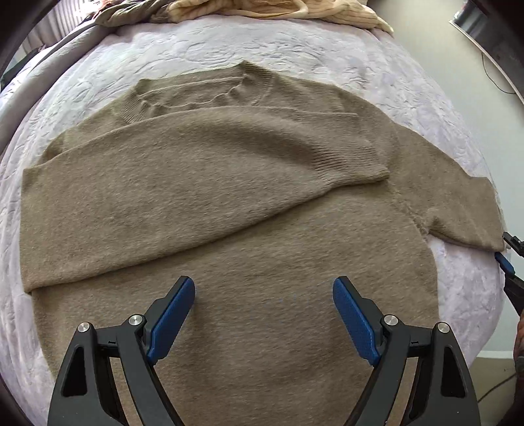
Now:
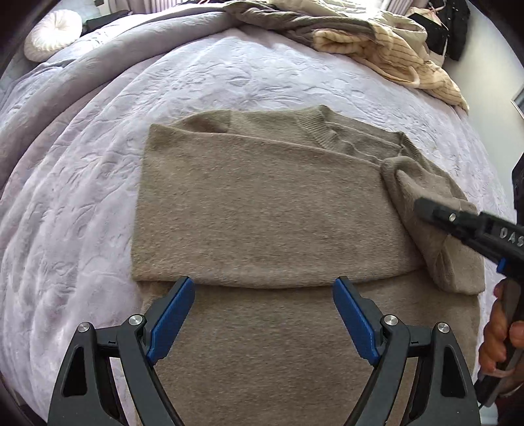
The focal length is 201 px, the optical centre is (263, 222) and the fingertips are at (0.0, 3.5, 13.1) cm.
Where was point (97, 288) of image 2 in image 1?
[20, 308]
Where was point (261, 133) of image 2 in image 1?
[84, 138]
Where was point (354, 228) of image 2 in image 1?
[145, 197]
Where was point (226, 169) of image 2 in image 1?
[57, 186]
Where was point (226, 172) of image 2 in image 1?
[57, 189]
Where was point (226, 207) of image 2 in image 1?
[56, 219]
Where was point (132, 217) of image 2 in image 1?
[19, 248]
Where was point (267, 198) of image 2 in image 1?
[77, 199]
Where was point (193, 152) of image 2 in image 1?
[43, 181]
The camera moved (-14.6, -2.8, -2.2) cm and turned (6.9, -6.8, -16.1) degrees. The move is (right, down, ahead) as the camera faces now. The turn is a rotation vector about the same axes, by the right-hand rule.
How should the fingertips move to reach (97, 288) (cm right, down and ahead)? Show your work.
Same point in image 1: (20, 308)
Lens distortion: too large to triangulate
Depth by eye ~ 12.2 cm
Right of the camera ~ -14.2 cm
Down from the camera ~ 5.7 cm
Offset = (right, down, depth) - fingertips = (-14.2, 5.7, 12.2) - (0.0, 3.5, 13.1) = (-14.2, 2.2, -0.9) cm
Between the fingers? no
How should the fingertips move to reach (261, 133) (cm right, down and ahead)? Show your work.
Same point in image 1: (84, 138)
Lens distortion: too large to triangulate
Depth by eye ~ 19.4 cm
Right of the camera ~ -0.2 cm
Down from the camera ~ -9.2 cm
Offset = (right, down, depth) - fingertips = (-0.2, -9.2, 19.4) - (0.0, 3.5, 13.1) = (-0.2, -12.7, 6.3) cm
Between the fingers? no
